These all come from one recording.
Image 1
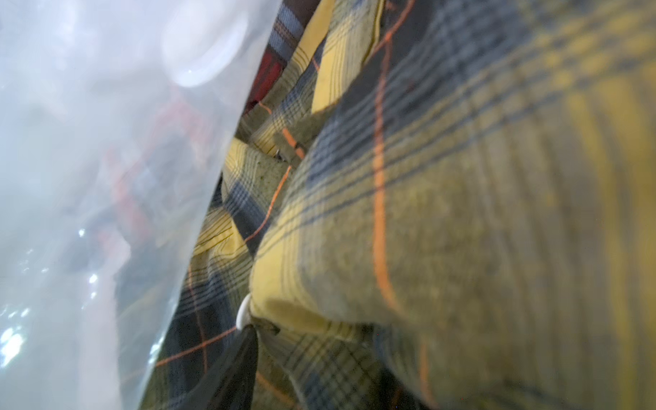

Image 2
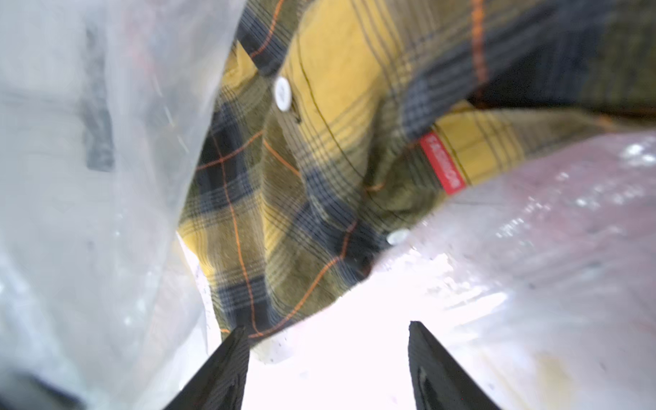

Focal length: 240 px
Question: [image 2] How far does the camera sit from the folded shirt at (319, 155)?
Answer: 9.6 cm.

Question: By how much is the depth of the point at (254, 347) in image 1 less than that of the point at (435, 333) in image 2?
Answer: 5.1 cm.

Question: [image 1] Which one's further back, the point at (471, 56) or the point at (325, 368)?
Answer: The point at (325, 368).

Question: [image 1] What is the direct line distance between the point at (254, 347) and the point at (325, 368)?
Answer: 2.8 cm.

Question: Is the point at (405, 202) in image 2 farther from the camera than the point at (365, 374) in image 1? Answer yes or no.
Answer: Yes.

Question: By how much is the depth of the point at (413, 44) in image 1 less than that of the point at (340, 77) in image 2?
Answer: 3.1 cm.

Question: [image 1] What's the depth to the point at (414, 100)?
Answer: 5.2 cm.

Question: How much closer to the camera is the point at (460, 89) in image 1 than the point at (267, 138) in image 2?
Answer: 9.2 cm.

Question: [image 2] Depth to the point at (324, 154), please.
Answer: 9.5 cm.

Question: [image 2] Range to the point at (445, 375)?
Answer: 6.9 cm.

